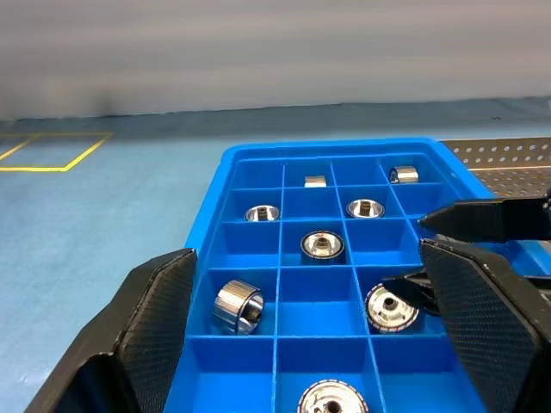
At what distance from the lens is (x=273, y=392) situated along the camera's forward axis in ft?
0.570

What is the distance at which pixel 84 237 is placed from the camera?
357 mm

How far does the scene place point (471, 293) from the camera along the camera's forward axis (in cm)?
7.7

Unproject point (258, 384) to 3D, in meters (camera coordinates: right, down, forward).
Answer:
(-0.009, 0.103, 0.201)

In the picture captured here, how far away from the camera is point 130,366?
62 millimetres

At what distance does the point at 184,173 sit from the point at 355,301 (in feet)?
1.069

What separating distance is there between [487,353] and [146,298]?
7.4cm

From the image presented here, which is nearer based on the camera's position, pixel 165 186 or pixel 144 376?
pixel 144 376

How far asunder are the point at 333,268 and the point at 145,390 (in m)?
0.180

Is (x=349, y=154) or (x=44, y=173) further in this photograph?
(x=44, y=173)

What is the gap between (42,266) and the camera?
1.051 ft

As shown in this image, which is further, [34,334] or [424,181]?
[424,181]

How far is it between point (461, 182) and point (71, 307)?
33.9 cm

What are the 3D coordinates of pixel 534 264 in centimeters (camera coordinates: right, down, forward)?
(15.4, 3.1, 19.6)

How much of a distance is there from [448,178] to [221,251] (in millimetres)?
211

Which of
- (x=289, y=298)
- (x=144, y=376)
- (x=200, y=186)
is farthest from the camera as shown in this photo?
(x=200, y=186)

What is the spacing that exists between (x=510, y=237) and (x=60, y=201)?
1.537ft

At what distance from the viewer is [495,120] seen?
0.598 m

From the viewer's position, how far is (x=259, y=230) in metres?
0.281

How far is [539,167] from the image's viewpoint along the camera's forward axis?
45.3cm

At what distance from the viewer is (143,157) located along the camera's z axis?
528 millimetres

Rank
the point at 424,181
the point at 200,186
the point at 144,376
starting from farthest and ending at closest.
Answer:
the point at 200,186 > the point at 424,181 > the point at 144,376

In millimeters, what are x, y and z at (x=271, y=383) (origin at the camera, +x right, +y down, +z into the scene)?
(-1, 102, 200)
